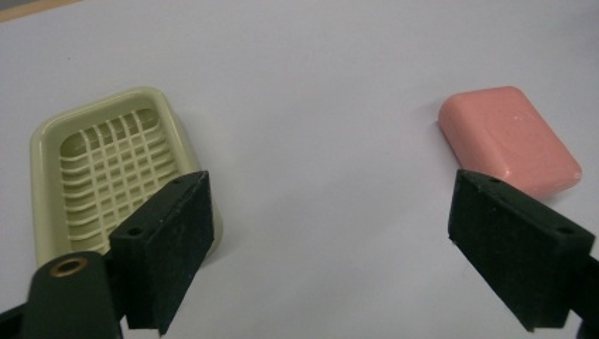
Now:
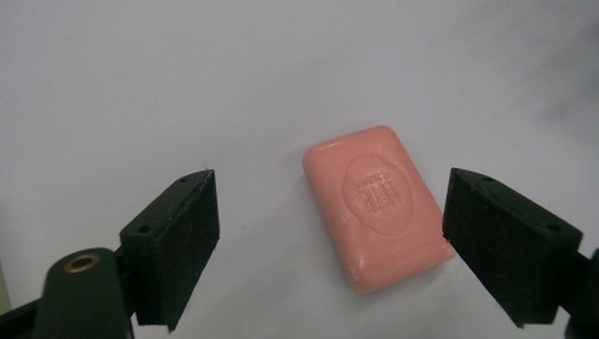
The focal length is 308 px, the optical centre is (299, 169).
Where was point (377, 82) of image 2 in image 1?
[490, 63]
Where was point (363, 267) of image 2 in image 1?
[509, 176]
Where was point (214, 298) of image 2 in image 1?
[371, 199]
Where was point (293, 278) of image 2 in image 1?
[434, 193]
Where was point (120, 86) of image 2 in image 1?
[276, 46]
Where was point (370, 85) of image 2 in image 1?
[484, 64]
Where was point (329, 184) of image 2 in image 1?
[473, 119]
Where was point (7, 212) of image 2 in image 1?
[199, 125]
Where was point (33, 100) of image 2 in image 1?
[207, 50]
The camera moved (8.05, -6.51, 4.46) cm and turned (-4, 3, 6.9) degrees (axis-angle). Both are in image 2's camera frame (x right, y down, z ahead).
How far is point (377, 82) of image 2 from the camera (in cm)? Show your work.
In image 1: (490, 63)
Lens distortion: small
With the camera's turn undone = (490, 63) rotated by (4, -3, -6.9) degrees = (458, 20)
Parallax in x = 458 − 377 = 81 px
Pixels from centre = 458 − 299 = 159 px
Depth = (focal length × move right − pixels from centre × move ahead) / parallax = (308 × 8.05 − 159 × 4.46) / 81 = (2479.4 − 709.14) / 81 = 1770.26 / 81 = 21.9 cm
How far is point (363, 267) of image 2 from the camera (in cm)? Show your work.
In image 1: (509, 176)
Lens distortion: small
With the camera's turn undone = (509, 176) rotated by (4, -3, -6.9) degrees = (485, 131)
Parallax in y = 131 − 267 = -136 px
Pixels from centre = 131 − 169 = -38 px
Depth = (focal length × move down − pixels from centre × move ahead) / parallax = (308 × (-6.51) − (-38) × 4.46) / (-136) = (-2005.08 − (-169.48)) / (-136) = -1835.6 / (-136) = 13.5 cm
